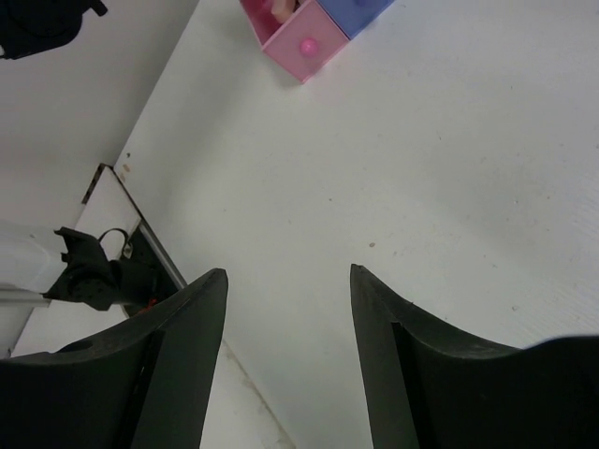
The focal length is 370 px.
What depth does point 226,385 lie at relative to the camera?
0.43 m

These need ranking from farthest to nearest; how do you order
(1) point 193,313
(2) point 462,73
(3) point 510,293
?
1. (2) point 462,73
2. (3) point 510,293
3. (1) point 193,313

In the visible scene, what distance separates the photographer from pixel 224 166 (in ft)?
1.68

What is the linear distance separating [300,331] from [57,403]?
34.8cm

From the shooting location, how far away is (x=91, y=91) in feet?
2.14

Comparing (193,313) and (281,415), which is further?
(281,415)

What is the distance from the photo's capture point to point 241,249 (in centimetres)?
46.3

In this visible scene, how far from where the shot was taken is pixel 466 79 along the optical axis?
1.082ft

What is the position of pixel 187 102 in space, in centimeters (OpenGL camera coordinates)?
(-18.5, 20.3, -59.8)

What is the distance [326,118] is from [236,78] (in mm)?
190

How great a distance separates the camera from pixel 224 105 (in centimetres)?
54.0

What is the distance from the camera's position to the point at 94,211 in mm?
717

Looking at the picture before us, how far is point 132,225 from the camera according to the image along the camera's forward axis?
0.62 m

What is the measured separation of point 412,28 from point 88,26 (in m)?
0.53

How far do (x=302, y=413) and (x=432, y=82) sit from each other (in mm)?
347

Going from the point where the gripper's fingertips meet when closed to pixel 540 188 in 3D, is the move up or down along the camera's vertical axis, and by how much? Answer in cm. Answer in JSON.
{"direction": "up", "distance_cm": 4.9}

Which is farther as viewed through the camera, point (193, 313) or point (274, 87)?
point (274, 87)

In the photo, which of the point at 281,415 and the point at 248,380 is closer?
the point at 281,415

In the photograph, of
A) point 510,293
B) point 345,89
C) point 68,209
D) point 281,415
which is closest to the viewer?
point 510,293

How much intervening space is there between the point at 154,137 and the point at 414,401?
2.182ft

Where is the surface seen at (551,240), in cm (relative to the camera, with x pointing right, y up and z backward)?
(18.4, -1.0, -27.0)

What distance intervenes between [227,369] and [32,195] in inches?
21.11

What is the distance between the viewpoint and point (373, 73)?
15.40 inches

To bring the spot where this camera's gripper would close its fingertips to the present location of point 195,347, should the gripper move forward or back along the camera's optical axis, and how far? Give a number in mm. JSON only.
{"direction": "back", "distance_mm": 45}

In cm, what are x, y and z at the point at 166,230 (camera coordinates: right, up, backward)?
(-20.7, -0.5, -56.7)

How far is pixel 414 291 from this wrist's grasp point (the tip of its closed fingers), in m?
0.21

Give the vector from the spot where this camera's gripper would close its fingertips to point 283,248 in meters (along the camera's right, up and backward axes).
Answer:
(-0.015, -0.005, -0.273)
